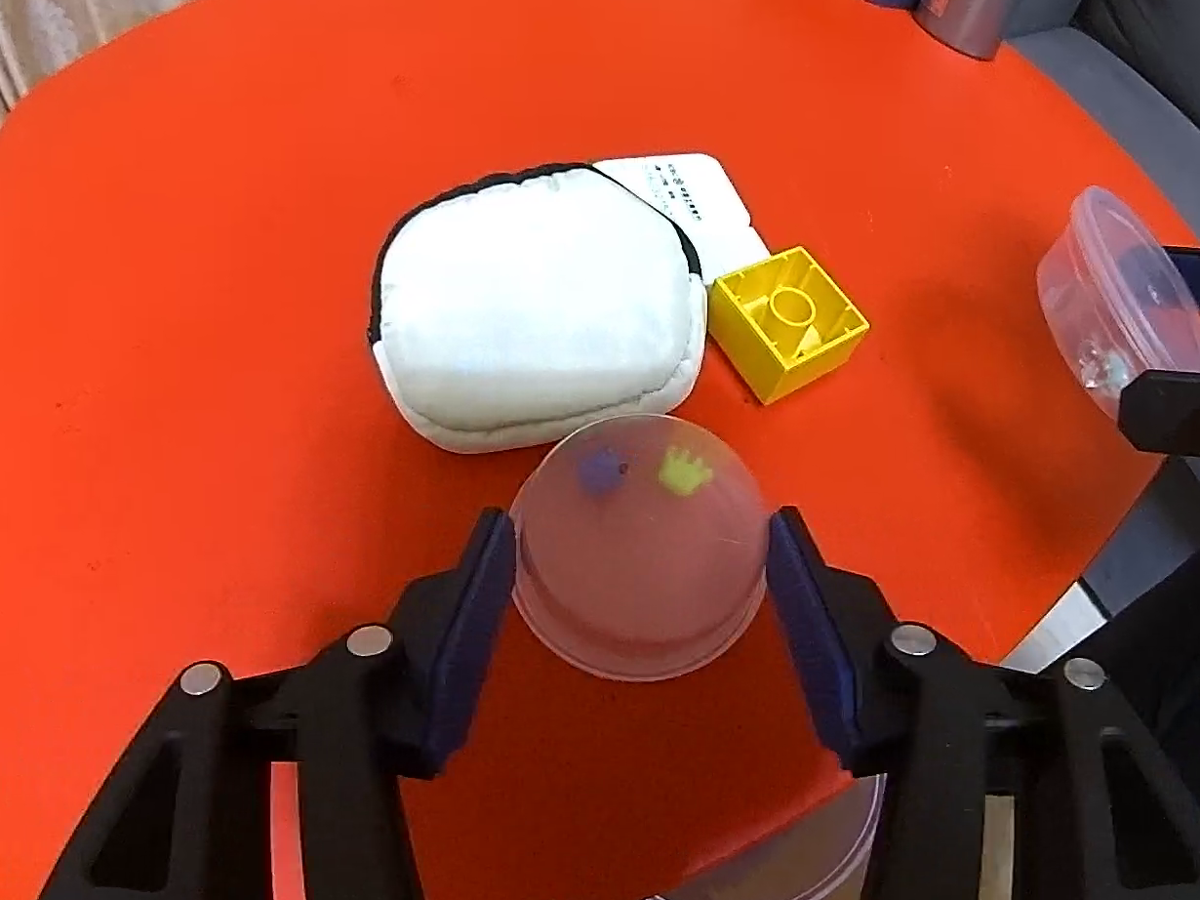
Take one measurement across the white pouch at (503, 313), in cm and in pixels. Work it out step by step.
Real size ≈ 8.3 cm
Edge pixels: (373, 350), (691, 262)
Apparent size = sqrt((691 - 373)^2 + (350 - 262)^2) = 330 px
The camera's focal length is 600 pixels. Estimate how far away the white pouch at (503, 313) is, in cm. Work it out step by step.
Depth = focal length * real size / apparent size = 600 * 8.3 / 330 = 15.1 cm
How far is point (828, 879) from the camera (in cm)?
28.3
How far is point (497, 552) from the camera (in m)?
0.102
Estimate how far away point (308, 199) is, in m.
0.182
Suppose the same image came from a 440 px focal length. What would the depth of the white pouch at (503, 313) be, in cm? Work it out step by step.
Depth = focal length * real size / apparent size = 440 * 8.3 / 330 = 11.1 cm
